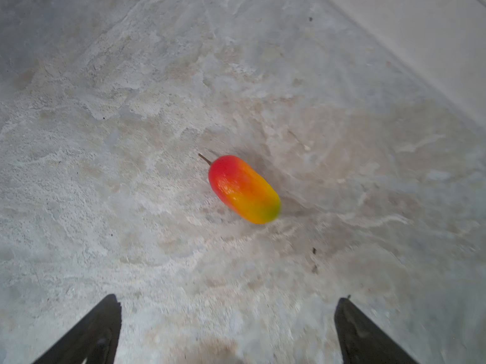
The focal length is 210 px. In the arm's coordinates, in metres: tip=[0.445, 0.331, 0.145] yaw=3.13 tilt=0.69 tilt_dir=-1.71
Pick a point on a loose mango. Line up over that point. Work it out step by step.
Loose mango: at (244, 189)
Going straight down, the gripper lands at: (222, 264)
Error right in the picture ≈ 0.017 m
Error up in the picture ≈ 0.065 m
Picture right, in the arm's axes = (cos(yaw), sin(yaw)) = (cos(3.13), sin(3.13)) = (-1.000, 0.012)
Picture up, in the arm's axes = (-sin(yaw), cos(yaw)) = (-0.012, -1.000)
Move = error right · picture right + error up · picture up = 0.017 · (-1.000, 0.012) + 0.065 · (-0.012, -1.000) = (-0.018, -0.065) m
Goal = tip + move = (0.445, 0.331) + (-0.018, -0.065) = (0.427, 0.266) m
Distance to move = √((-0.018)² + (-0.065)²) = 0.067 m
Lined up before moving (within 0.02 m)? 0.067 ≥ 0.02, so no
